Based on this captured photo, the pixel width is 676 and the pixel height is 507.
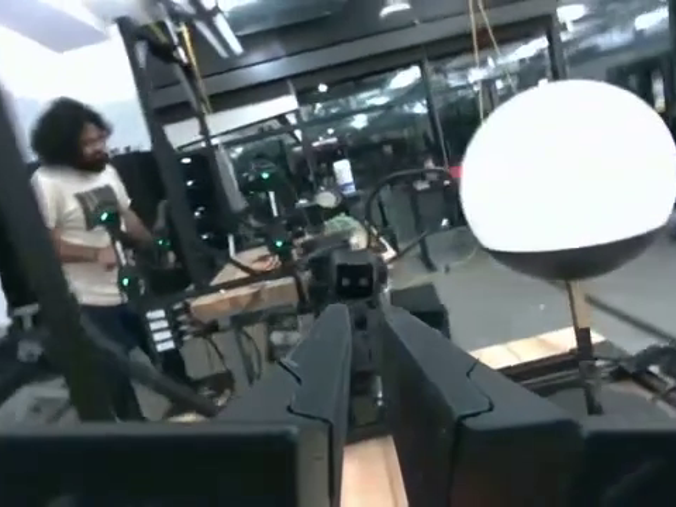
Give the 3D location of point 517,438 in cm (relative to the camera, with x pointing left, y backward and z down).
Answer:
(-1.9, -5.0, 2.0)

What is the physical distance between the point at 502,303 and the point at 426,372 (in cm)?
318.3

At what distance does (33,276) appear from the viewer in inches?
22.14

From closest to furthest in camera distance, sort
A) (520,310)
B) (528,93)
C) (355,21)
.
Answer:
1. (528,93)
2. (520,310)
3. (355,21)

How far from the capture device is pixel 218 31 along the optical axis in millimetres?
3375

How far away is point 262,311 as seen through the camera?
5.592ft

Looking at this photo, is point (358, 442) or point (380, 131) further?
point (380, 131)

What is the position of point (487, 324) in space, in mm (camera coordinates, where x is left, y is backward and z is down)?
(-911, -2822, 432)

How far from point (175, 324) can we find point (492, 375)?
72.41 inches

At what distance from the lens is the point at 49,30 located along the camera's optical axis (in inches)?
130.93

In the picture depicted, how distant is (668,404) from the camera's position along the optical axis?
0.530 meters

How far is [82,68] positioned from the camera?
3347 millimetres

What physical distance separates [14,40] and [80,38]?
1.497ft

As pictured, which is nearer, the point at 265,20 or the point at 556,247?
the point at 556,247

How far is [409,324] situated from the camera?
0.094 metres

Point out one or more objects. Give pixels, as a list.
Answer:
- person (78, 183)

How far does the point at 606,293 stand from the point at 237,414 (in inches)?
126.41

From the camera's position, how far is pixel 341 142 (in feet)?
14.541
